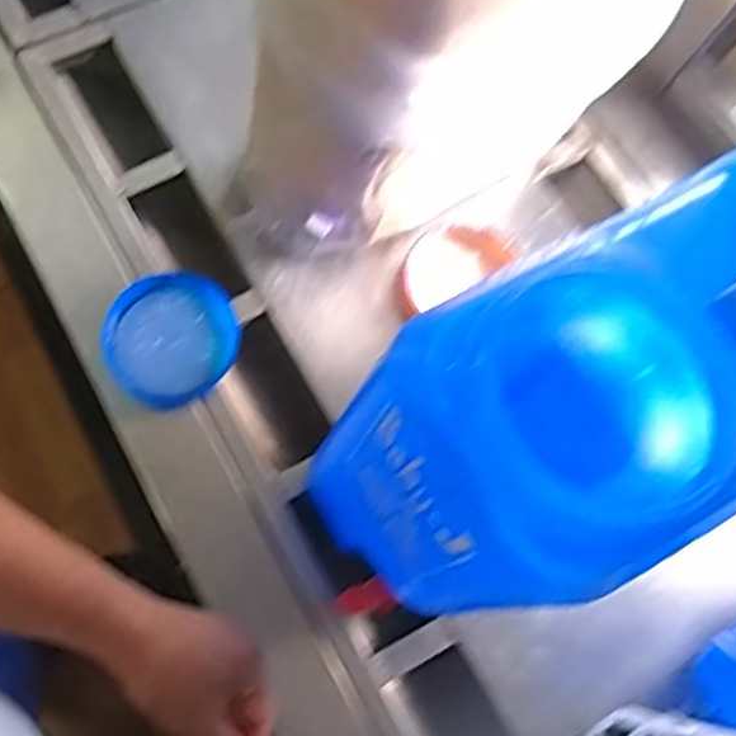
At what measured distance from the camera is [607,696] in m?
0.793

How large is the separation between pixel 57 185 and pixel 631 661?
71.9 cm

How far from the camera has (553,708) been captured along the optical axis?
0.776 meters

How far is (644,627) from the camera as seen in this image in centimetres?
82.4

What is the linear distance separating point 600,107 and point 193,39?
1.532 ft

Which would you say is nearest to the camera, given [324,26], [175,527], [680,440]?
[680,440]

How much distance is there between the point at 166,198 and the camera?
0.872 metres

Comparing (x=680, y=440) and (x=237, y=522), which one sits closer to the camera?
(x=680, y=440)

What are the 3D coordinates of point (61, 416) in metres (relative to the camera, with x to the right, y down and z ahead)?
(-0.546, 0.087, 1.427)

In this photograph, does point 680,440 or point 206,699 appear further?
point 206,699

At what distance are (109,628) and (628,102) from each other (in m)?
0.842

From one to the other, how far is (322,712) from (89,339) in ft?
1.338

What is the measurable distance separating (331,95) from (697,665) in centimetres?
58.7

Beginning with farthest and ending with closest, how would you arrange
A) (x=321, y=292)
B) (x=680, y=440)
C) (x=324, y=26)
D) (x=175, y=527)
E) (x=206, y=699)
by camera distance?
1. (x=321, y=292)
2. (x=175, y=527)
3. (x=324, y=26)
4. (x=206, y=699)
5. (x=680, y=440)

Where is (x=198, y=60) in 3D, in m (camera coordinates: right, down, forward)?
(-0.191, -0.345, 0.905)

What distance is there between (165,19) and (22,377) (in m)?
0.760

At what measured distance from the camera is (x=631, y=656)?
81.2cm

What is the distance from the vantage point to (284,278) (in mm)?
850

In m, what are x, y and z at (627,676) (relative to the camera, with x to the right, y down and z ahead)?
(0.222, 0.272, 0.804)

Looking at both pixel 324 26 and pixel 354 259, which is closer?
pixel 324 26

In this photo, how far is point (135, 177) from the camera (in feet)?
2.788

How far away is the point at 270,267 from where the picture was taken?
2.797 feet

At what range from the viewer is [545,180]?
978 millimetres
